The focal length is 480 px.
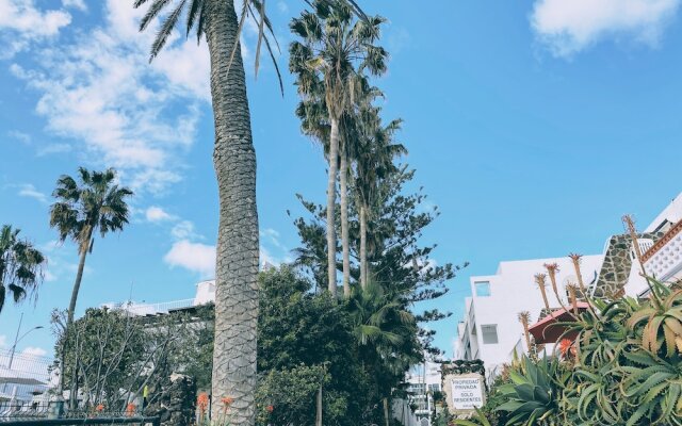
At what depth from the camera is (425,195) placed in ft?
103

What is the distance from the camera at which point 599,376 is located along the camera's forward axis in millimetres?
5629

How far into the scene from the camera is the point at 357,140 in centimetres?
2217

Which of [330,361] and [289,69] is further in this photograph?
[289,69]

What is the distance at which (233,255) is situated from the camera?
6508mm

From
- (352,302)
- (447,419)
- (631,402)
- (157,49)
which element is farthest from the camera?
(352,302)

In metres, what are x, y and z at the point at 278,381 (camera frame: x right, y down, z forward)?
(-1.73, 4.69, 13.25)

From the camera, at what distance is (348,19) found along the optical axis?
2039 cm

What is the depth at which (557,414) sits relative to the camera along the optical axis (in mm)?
6395

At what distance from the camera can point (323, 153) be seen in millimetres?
22516

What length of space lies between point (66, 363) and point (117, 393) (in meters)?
7.04

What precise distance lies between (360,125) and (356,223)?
7152mm

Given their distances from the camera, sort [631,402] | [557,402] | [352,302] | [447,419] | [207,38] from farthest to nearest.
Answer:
[352,302], [447,419], [207,38], [557,402], [631,402]

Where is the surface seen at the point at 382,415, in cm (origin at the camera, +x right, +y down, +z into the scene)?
(169, 837, 1969)

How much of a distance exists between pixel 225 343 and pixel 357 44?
17118 millimetres

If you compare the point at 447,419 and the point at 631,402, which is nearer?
the point at 631,402

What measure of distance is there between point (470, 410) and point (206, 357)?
8.34 metres

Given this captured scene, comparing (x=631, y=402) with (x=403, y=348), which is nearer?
(x=631, y=402)

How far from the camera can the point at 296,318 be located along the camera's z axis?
15.6 metres

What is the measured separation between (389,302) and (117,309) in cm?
1005

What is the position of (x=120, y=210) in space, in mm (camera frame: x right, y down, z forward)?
(-10163, -123, 22047)

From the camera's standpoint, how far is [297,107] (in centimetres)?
2203

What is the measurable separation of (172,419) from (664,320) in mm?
10147
